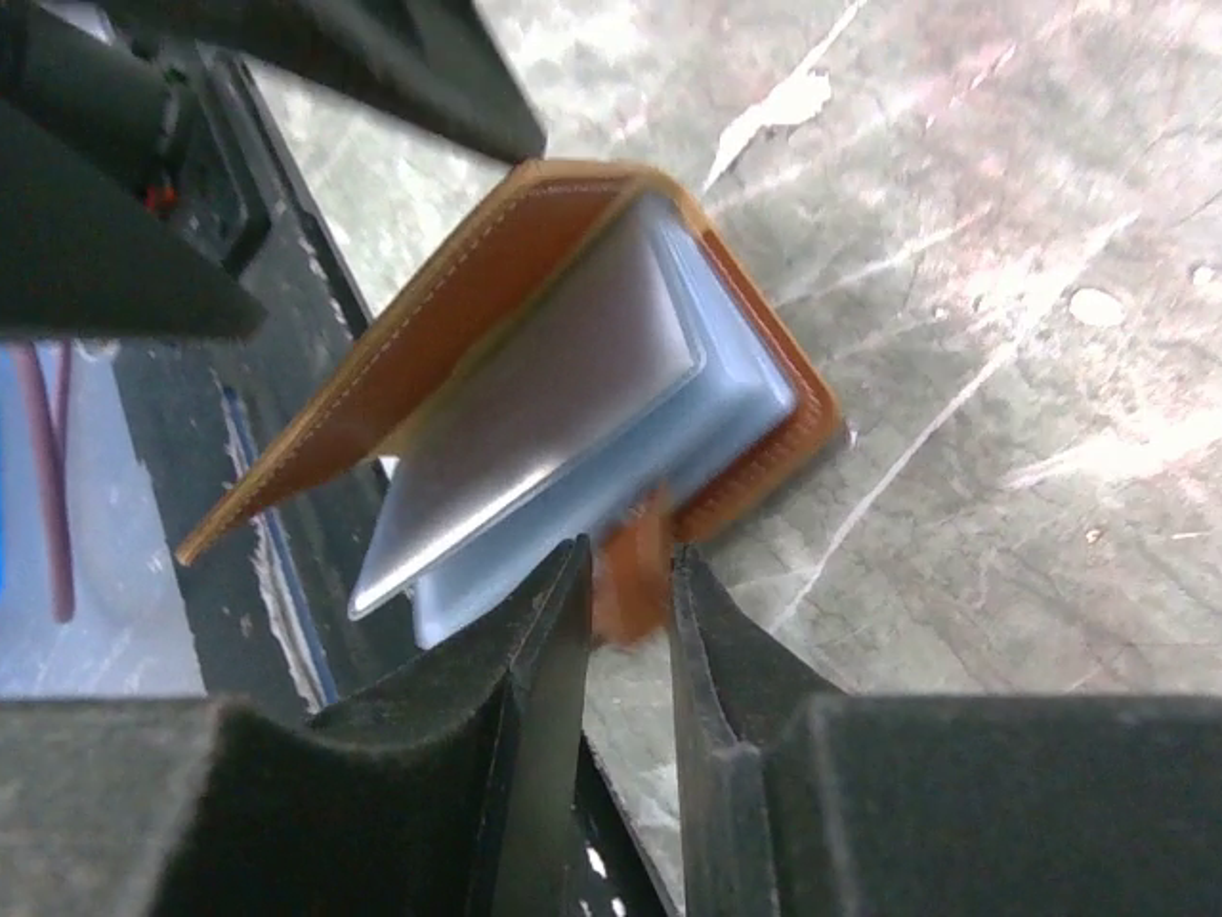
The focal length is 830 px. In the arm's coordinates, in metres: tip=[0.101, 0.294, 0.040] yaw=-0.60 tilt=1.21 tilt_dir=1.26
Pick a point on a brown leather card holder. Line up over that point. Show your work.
Brown leather card holder: at (466, 308)
Spot straight below the gripper: (657, 563)
Offset right in the picture ≈ -0.016 m
Offset up in the picture ≈ 0.043 m
Picture right, in the arm's axes = (cos(yaw), sin(yaw)) = (cos(-0.60), sin(-0.60)) = (0.825, -0.565)
Picture up, in the arm's axes = (-sin(yaw), cos(yaw)) = (0.565, 0.825)
Move = offset right × picture right + offset up × picture up = -0.016 × (0.825, -0.565) + 0.043 × (0.565, 0.825) = (0.011, 0.045) m
Goal = tip + move = (0.101, 0.294) + (0.011, 0.045) = (0.112, 0.339) m
Distance to move = √(0.011² + 0.045²) = 0.046 m
Lined up before the move (within 0.02 m)? 0.046 ≥ 0.02, so no
